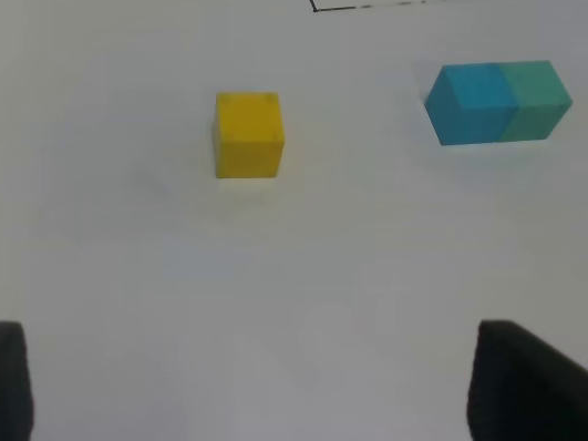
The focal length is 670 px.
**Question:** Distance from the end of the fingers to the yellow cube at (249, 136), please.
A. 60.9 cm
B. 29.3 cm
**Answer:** B

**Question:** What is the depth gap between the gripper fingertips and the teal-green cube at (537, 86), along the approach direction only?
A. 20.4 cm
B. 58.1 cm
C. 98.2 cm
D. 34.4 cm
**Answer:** D

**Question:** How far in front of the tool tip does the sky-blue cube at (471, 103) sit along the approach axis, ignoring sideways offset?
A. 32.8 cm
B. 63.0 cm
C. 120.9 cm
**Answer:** A

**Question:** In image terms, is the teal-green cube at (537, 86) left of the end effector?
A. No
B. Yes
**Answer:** A

